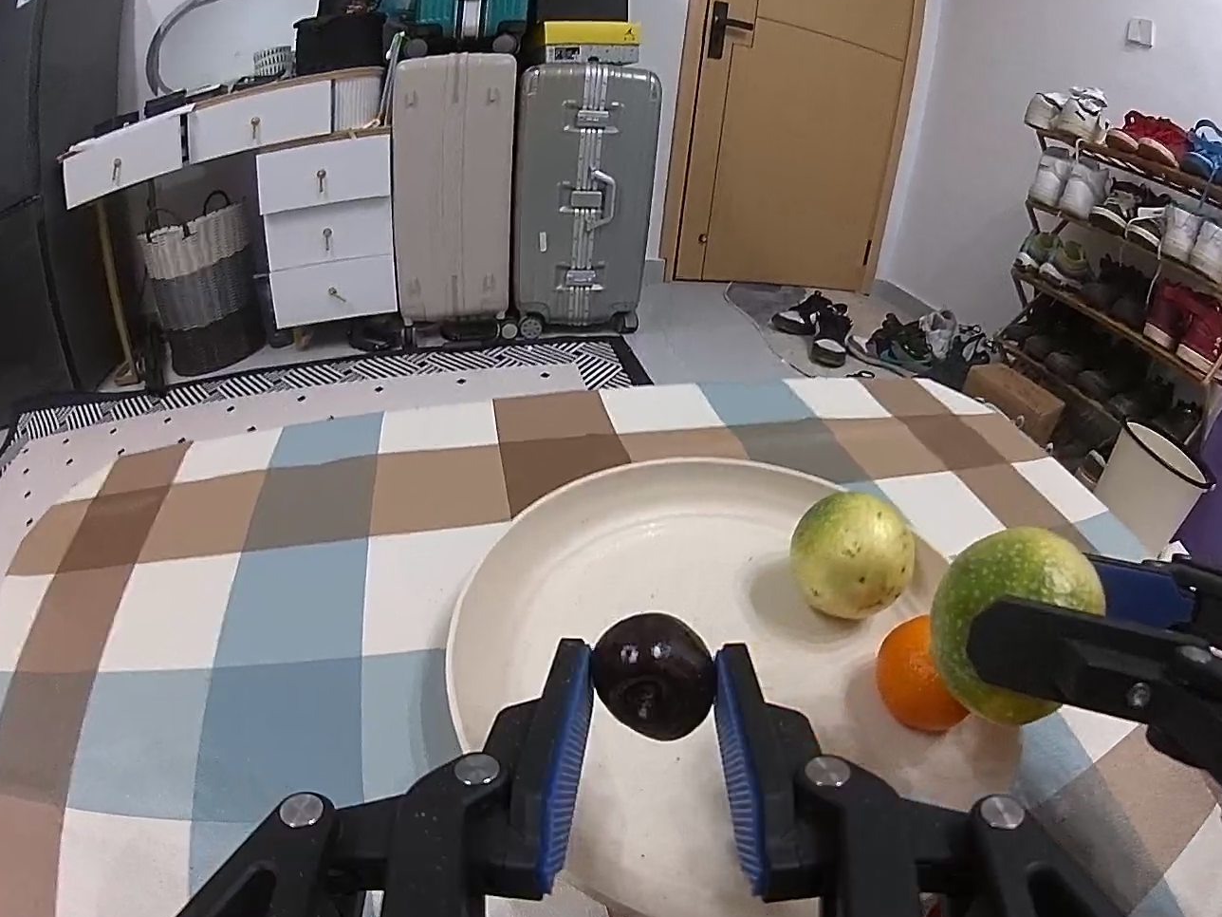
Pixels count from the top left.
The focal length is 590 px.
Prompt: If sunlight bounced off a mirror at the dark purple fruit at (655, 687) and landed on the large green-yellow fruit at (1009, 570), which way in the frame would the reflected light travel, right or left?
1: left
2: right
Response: 2

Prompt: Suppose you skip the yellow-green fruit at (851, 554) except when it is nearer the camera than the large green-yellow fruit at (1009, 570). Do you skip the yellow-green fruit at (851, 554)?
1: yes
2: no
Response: 1

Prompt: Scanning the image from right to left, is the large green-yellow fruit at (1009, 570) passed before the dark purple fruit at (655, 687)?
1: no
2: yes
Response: 2

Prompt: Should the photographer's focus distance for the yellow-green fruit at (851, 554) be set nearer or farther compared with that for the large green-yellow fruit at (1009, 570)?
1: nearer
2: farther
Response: 2

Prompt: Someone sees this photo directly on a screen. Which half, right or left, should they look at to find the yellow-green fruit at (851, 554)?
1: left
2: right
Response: 2

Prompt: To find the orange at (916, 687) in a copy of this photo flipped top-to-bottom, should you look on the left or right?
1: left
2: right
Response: 2

